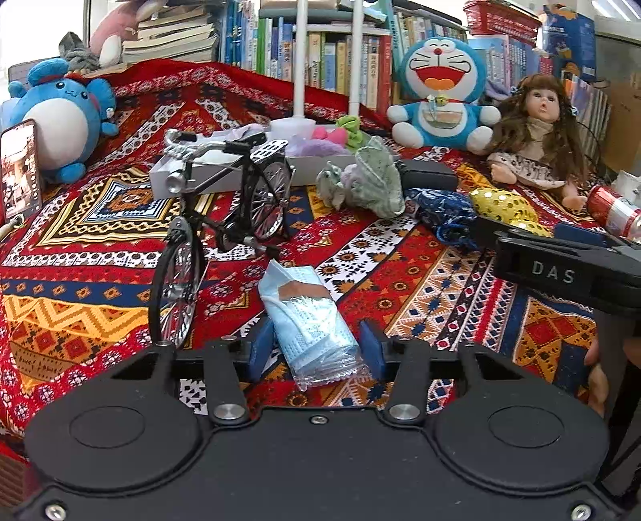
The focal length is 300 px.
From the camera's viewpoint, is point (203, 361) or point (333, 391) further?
point (333, 391)

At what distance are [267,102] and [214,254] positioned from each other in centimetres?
43.7

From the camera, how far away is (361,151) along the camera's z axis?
26.5cm

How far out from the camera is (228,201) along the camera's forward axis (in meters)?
0.305

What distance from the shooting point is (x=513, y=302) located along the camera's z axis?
7.42 inches

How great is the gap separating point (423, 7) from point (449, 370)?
0.779m

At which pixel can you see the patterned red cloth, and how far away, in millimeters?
(400, 260), 231 millimeters

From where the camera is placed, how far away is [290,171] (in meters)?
0.243

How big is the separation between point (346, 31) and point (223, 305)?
1.910 feet

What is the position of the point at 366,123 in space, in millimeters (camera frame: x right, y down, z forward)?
(99, -266, 571)

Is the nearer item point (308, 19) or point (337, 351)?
point (337, 351)

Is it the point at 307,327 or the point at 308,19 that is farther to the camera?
the point at 308,19

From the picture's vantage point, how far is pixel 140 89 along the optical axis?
42.7 centimetres

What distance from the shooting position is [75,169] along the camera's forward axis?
0.396 metres

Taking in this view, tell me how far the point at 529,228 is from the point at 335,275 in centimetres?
16.5

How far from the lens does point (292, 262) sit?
0.741 ft

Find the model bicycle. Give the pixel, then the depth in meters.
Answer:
[230, 232], 0.192 meters

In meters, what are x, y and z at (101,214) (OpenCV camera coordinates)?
(-0.258, -0.045, 0.286)

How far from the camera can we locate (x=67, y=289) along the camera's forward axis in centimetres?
18.1
